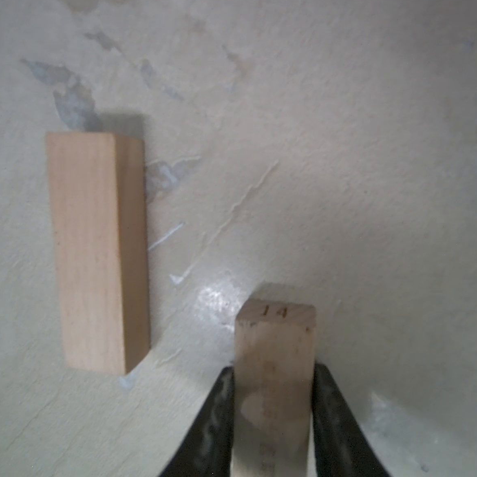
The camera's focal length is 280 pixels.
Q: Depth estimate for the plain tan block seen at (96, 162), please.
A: 86mm
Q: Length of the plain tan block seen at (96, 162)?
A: 75mm
